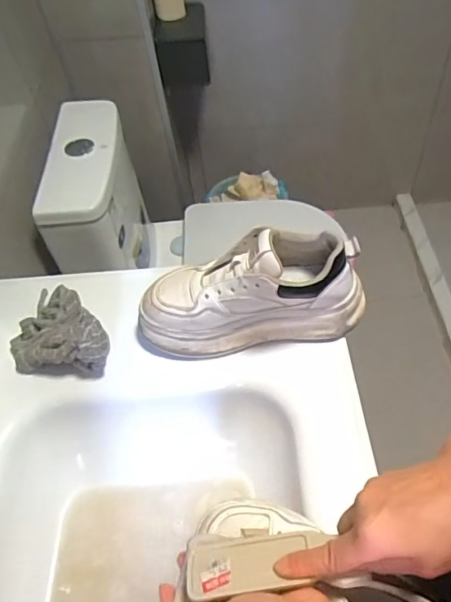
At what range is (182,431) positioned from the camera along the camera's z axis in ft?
1.875

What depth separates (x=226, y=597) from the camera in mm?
320

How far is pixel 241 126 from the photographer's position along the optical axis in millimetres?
1542

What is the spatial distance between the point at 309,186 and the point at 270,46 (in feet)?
2.039

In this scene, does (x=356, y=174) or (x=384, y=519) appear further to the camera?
(x=356, y=174)

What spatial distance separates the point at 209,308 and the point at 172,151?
1.064 metres

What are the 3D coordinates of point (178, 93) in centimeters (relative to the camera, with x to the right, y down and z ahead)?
(-11.7, -54.3, 133.1)

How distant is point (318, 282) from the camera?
49.3 centimetres

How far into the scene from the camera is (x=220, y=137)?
153.4cm

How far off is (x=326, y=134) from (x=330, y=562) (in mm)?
1654

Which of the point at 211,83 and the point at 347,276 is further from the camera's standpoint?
the point at 211,83

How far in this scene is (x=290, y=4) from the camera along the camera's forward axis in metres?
1.280

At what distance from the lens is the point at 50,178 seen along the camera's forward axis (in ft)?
2.944

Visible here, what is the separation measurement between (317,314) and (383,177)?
62.49 inches

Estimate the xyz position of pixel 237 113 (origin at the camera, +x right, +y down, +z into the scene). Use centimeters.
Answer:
(4.4, -56.0, 149.0)

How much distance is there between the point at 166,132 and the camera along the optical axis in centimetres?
141.8

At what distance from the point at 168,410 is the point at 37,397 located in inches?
5.60

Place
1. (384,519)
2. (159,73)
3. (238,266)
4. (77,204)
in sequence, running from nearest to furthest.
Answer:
(384,519), (238,266), (77,204), (159,73)

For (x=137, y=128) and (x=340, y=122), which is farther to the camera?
(x=340, y=122)

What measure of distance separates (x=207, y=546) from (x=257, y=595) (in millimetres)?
60

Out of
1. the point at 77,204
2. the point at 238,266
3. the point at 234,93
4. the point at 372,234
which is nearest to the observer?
the point at 238,266

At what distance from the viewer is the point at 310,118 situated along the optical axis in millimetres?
1646

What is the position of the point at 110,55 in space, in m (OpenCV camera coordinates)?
(-0.249, -0.542, 1.140)
